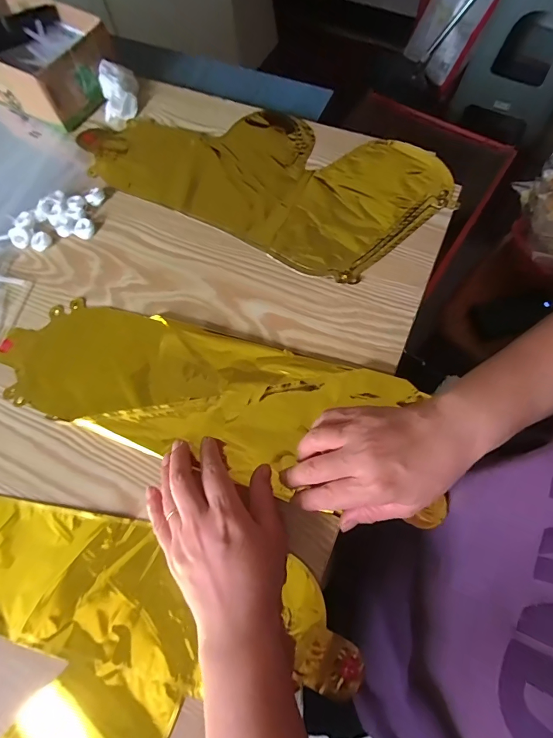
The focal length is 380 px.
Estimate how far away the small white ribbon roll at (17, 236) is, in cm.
42.9
